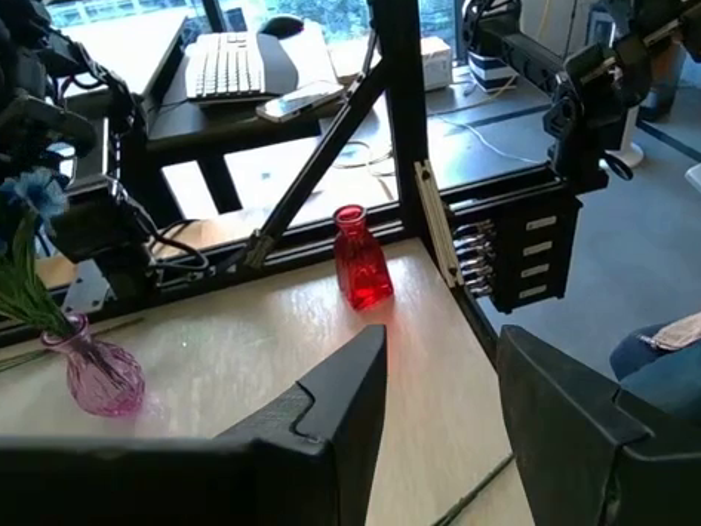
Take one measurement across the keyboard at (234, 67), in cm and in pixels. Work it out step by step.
Actual size: about 15.7 cm
Edges: (189, 69), (264, 66)
Size in pixels = sqrt((264 - 189)^2 + (69 - 66)^2) = 75 px
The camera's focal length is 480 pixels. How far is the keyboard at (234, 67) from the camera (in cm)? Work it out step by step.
Depth = focal length * actual size / size in pixels = 480 * 15.7 / 75 = 100.5 cm
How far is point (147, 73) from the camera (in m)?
0.863
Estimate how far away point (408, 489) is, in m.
0.389
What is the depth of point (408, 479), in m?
0.396
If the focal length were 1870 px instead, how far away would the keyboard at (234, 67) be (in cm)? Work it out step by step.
Depth = focal length * actual size / size in pixels = 1870 * 15.7 / 75 = 391.5 cm
